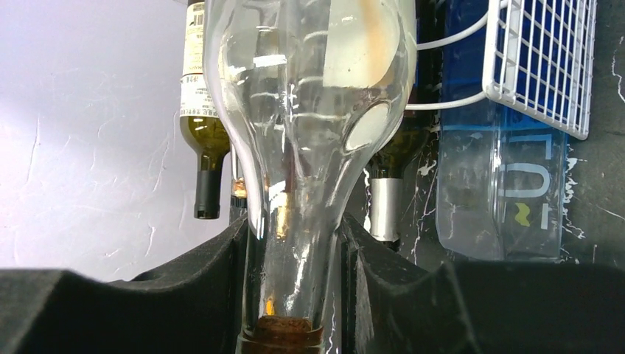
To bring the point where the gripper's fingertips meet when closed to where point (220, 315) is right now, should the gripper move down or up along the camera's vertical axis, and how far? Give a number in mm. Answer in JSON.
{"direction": "down", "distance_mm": 18}

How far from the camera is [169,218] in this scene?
2.101 ft

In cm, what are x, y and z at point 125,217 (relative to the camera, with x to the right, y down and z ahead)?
(-35.0, 6.9, 59.3)

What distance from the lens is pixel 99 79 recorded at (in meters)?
0.56

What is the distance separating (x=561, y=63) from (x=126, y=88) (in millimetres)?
639

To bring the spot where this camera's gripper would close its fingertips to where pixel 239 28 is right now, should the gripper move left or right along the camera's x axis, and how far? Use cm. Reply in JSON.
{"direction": "left", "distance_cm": 1.9}

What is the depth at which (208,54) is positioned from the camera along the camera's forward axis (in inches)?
4.75

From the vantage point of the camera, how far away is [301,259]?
118mm

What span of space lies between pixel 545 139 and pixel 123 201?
0.64 meters

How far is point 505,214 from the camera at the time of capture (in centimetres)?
25.9

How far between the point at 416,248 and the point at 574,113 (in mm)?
178

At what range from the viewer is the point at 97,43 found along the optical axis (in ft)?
1.81

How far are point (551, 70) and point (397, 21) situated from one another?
11.1 centimetres

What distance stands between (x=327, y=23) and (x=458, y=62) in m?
0.16

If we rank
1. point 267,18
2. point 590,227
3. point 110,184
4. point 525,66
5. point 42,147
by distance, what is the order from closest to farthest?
point 267,18 < point 525,66 < point 590,227 < point 42,147 < point 110,184

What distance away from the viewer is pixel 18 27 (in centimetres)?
48.9

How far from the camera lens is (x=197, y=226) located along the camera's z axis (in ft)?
2.22

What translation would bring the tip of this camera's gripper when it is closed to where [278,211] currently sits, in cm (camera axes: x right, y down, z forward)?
(-0.5, -0.6, -3.2)

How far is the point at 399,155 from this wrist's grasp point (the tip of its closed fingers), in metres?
0.17

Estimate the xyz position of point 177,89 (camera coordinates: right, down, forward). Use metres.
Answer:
(-0.273, -0.182, 0.638)

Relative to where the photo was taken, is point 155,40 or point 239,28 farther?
point 155,40

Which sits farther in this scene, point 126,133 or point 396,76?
point 126,133

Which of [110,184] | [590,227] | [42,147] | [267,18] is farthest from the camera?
[110,184]

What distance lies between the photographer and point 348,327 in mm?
95

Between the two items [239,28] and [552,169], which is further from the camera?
[552,169]

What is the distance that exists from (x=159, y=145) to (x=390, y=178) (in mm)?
502

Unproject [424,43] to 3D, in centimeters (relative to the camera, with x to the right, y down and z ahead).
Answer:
(9.3, -11.5, 26.7)
